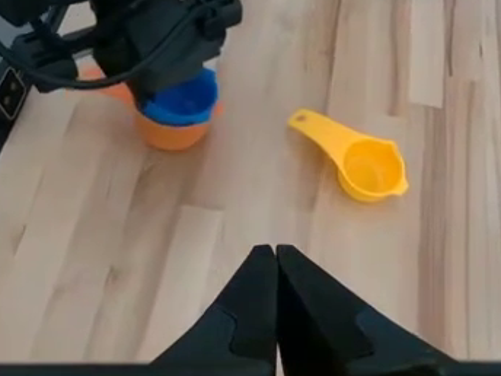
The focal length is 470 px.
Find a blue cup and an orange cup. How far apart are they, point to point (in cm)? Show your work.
Blue cup: pixel (181, 107), depth ≈ 46.1 cm
Orange cup: pixel (168, 137), depth ≈ 47.6 cm
Difference across the image ≈ 3.2 cm
Depth difference = 47.6 - 46.1 = 1.5 cm
Distance = √(difference across the image² + depth difference²) = √(3.2² + 1.5²) = 3.5 cm
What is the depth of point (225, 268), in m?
0.460
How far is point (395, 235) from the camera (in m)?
0.485
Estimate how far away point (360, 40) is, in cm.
59.2
